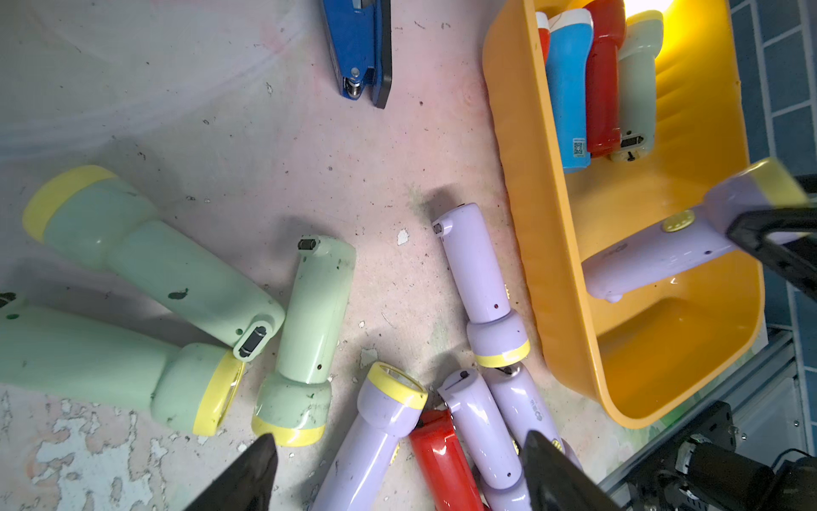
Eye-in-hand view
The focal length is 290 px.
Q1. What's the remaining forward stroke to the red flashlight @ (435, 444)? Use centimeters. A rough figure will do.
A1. 7 cm from the fingertips.

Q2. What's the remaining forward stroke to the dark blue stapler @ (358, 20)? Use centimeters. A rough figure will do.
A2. 18 cm from the fingertips.

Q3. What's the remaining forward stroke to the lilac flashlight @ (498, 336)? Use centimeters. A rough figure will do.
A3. 11 cm from the fingertips.

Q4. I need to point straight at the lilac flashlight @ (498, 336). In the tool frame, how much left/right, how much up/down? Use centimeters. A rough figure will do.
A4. The sideways and vertical offset from the gripper's axis to the lilac flashlight @ (498, 336) is 8 cm to the right and 5 cm down.

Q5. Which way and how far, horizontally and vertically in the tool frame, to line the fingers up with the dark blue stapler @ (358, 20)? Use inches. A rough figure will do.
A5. Aligning the claw with the dark blue stapler @ (358, 20) in gripper coordinates takes 1 in to the left and 6 in up.

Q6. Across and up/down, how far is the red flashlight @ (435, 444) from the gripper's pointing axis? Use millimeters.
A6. The sideways and vertical offset from the gripper's axis to the red flashlight @ (435, 444) is 27 mm to the right and 112 mm down.

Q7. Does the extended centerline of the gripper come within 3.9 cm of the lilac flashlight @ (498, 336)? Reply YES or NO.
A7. NO

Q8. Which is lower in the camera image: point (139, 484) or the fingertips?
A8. Point (139, 484) is lower in the camera image.

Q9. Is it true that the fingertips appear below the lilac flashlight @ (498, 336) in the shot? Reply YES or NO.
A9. YES.

